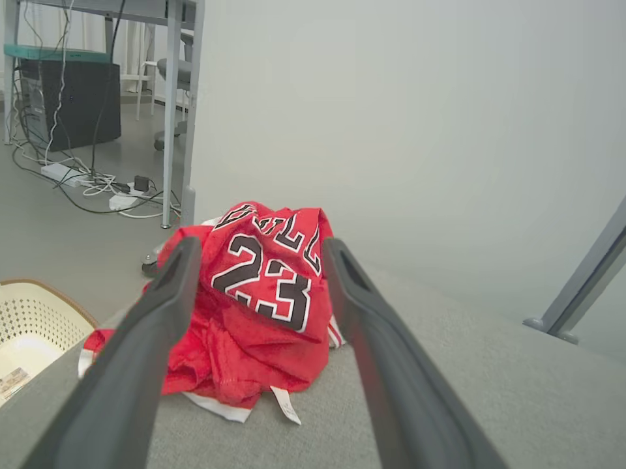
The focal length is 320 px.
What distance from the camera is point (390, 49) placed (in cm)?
67.8

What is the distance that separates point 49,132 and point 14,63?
0.41 meters

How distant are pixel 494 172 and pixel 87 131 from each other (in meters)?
1.92

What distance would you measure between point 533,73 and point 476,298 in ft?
1.60

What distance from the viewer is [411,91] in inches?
27.39

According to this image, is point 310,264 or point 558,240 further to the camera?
point 558,240

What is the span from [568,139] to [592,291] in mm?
326

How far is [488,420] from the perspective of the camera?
323mm

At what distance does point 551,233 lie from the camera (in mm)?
705

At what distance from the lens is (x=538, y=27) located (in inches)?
23.31

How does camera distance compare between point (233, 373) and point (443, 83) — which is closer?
point (233, 373)

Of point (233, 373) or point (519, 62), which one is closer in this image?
point (233, 373)

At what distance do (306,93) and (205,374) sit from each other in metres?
0.69

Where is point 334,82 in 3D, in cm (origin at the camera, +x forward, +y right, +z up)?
(73.8, 4.8, 35.3)

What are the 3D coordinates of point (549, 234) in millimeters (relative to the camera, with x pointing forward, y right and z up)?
(709, 484, 0)

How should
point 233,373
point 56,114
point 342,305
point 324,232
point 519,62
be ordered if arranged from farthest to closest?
point 56,114, point 519,62, point 324,232, point 233,373, point 342,305

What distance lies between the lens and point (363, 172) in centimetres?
79.2

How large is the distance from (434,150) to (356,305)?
72.0 centimetres

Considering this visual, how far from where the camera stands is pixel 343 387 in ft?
1.04

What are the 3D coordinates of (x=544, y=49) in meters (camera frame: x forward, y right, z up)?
(0.602, 0.419, 0.335)

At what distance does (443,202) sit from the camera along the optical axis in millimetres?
755

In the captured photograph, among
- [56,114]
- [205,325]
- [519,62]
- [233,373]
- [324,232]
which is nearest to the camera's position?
[233,373]

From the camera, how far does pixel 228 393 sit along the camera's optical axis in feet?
0.81
